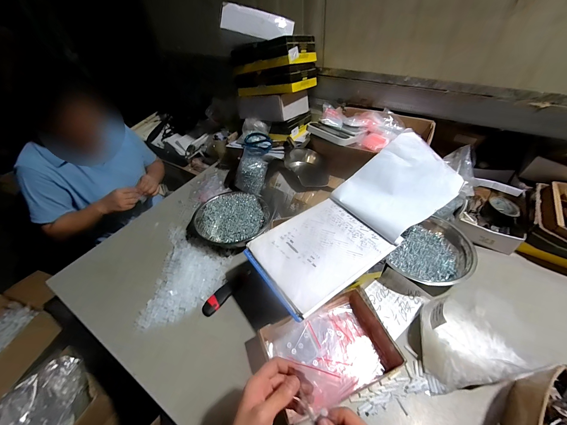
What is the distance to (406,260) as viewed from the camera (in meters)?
0.678

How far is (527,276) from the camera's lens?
0.639m

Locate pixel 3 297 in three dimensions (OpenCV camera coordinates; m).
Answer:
(-0.987, 0.300, 0.862)

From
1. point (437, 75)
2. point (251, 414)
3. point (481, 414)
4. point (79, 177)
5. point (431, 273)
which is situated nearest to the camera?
point (251, 414)

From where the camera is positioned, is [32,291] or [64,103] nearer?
[64,103]

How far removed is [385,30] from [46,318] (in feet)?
4.617

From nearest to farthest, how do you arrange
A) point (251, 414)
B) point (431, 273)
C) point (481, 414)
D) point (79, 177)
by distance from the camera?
1. point (251, 414)
2. point (481, 414)
3. point (431, 273)
4. point (79, 177)

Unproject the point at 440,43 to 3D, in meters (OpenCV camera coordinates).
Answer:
(0.432, -0.464, 0.675)

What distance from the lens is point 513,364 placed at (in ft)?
1.496

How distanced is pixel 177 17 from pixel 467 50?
4.193 ft

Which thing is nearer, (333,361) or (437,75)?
(333,361)

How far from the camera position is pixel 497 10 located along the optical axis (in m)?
0.579

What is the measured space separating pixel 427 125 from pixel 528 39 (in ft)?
0.881

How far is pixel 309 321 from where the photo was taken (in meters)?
0.558

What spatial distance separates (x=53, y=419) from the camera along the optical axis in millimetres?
688

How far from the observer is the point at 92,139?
0.852 meters

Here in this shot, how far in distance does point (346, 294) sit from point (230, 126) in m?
0.844

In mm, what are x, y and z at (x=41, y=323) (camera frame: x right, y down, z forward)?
(-811, 375, 822)

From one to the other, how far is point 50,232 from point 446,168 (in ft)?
4.027

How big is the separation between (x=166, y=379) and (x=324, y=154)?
2.310ft

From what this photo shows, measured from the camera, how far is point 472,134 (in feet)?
2.759

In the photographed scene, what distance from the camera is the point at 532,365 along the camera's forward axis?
0.452m

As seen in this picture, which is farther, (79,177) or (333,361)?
(79,177)
